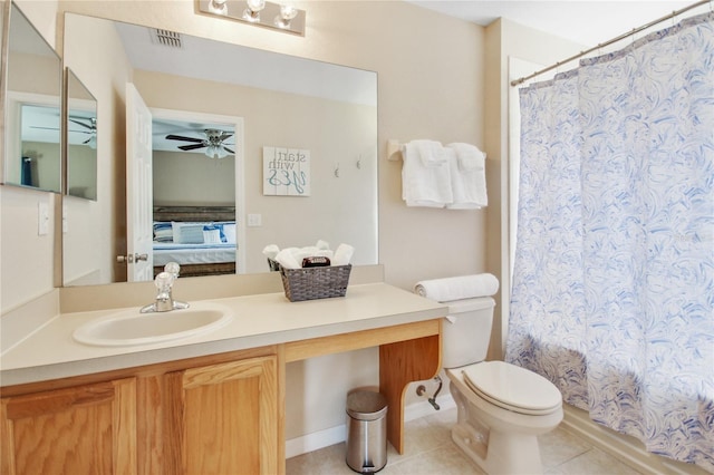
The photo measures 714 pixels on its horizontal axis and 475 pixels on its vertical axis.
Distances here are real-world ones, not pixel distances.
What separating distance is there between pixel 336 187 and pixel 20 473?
4.95 ft

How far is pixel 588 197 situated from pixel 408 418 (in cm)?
162

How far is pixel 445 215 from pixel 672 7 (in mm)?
1859

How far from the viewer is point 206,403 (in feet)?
3.40

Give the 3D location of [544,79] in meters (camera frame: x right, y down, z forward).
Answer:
(1.24, -1.04, 2.21)

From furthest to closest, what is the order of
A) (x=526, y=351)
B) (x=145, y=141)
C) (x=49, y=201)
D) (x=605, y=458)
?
(x=526, y=351) → (x=605, y=458) → (x=145, y=141) → (x=49, y=201)

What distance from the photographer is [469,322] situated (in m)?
1.86

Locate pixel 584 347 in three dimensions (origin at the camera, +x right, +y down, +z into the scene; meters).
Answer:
(1.26, 0.61, 1.85)

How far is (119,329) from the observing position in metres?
1.25

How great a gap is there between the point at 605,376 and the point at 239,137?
2196 millimetres

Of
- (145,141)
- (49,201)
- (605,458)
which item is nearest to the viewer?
(49,201)

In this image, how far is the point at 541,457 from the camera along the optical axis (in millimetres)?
1741

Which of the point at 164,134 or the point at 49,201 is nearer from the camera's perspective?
the point at 49,201

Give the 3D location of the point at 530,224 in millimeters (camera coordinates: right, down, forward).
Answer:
(1078, -80, 2072)

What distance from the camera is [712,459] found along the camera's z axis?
1.36 meters

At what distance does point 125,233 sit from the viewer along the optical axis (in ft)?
4.70

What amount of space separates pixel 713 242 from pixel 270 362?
5.83 ft

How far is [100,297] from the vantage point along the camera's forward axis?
137 cm

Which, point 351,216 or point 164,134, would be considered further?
point 351,216

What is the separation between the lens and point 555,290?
1962 mm

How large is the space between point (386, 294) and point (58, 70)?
1606 millimetres

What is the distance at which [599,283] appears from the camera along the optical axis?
67.4 inches

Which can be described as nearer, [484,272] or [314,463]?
[314,463]
